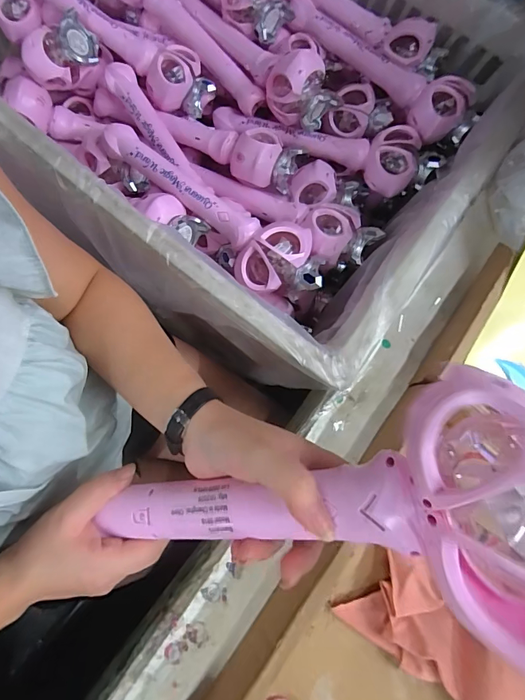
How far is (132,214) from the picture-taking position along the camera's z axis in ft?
1.259

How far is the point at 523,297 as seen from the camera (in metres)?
0.433

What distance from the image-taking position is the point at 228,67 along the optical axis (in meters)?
0.565

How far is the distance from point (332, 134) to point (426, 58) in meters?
0.176

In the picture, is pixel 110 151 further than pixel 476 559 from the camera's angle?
Yes

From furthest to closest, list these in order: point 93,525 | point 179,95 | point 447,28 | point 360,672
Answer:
1. point 447,28
2. point 179,95
3. point 360,672
4. point 93,525

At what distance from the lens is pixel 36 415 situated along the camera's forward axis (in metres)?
0.258

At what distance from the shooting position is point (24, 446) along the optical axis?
0.255 m

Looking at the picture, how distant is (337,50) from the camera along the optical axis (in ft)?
2.016

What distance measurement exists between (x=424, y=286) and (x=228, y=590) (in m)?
0.364

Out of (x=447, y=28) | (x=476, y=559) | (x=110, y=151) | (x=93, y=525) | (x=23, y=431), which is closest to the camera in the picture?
(x=476, y=559)

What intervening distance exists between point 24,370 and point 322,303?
45.4cm

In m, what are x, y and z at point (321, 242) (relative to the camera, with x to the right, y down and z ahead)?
(0.074, -0.155, 0.540)

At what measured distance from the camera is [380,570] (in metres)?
0.415

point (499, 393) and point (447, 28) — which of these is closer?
point (499, 393)

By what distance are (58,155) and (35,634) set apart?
102.3 cm

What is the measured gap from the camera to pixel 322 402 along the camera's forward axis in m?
0.431

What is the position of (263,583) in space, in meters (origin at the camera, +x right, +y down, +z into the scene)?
(-0.007, 0.198, 0.398)

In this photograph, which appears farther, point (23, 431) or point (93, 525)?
point (93, 525)

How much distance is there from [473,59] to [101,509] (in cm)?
80.1

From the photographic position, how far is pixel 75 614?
3.046ft

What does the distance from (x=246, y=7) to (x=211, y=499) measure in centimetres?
67.7

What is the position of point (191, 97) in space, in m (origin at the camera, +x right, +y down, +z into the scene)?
(-0.116, -0.408, 0.558)
